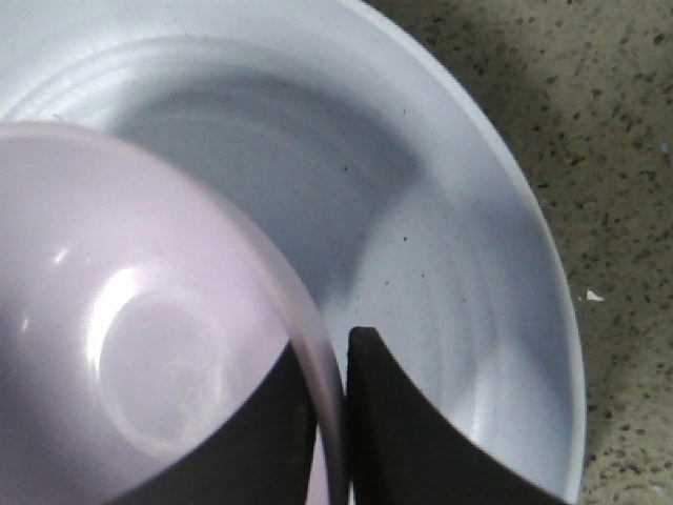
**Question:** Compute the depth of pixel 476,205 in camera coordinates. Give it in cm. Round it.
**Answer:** about 12 centimetres

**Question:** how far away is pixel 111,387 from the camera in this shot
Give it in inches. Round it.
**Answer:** about 6 inches

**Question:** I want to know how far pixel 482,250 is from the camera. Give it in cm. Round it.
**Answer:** about 13 centimetres

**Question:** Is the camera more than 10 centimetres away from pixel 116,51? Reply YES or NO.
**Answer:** YES

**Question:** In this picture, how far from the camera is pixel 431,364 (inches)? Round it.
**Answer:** about 6 inches

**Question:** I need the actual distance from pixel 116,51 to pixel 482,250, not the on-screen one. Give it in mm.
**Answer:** about 118 millimetres

